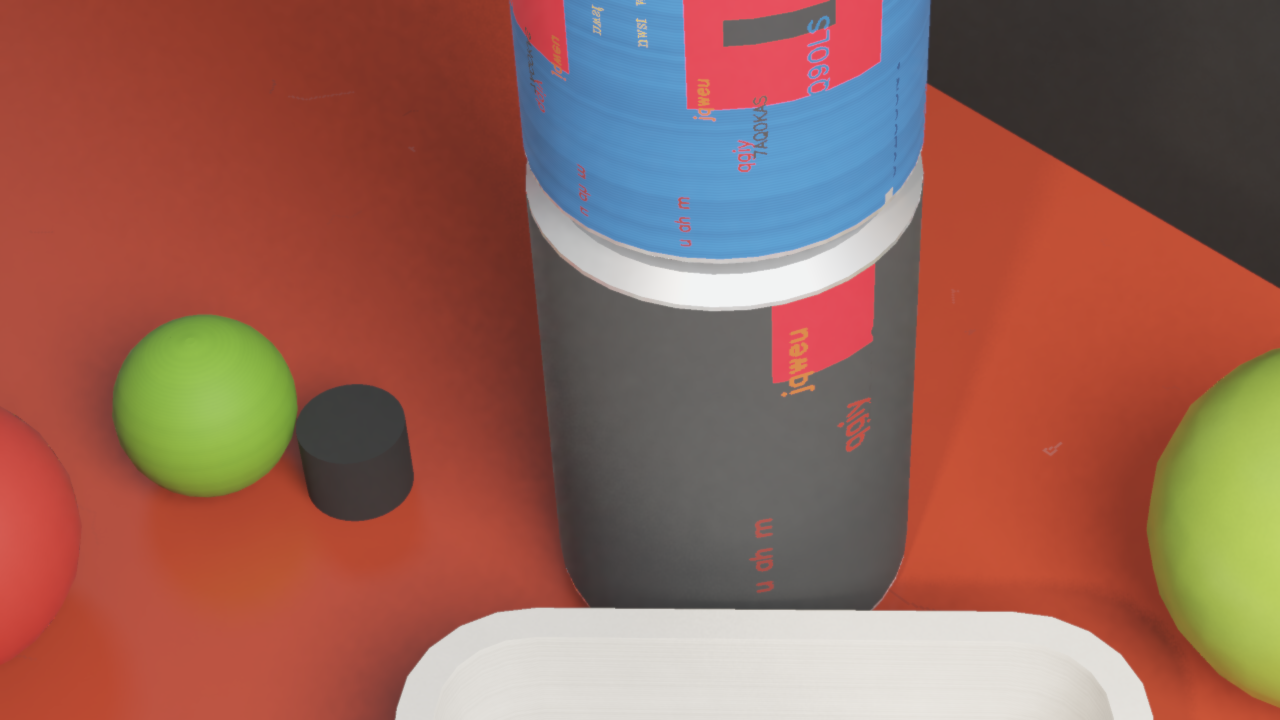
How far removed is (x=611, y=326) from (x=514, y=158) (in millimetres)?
187

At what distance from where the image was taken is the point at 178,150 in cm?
66.1

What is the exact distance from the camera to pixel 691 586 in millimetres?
517

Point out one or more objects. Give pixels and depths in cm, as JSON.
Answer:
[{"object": "cap", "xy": [355, 452], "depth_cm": 55.9}]

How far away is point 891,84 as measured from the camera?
446mm

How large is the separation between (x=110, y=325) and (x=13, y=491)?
10.6cm

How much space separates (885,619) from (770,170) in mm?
103

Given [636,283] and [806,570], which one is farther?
[806,570]

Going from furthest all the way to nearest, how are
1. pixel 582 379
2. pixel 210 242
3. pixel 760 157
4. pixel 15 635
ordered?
pixel 210 242 → pixel 15 635 → pixel 582 379 → pixel 760 157

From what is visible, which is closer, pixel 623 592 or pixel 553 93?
pixel 553 93

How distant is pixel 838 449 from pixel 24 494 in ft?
0.531

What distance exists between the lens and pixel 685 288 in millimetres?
462

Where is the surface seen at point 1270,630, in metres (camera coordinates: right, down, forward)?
(0.117, 0.050, 0.487)

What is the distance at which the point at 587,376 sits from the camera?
490 millimetres

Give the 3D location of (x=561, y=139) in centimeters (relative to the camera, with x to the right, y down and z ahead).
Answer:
(-1.4, -3.8, 45.4)

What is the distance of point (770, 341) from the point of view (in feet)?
1.537

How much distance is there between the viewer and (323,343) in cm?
61.0

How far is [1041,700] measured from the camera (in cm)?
50.6
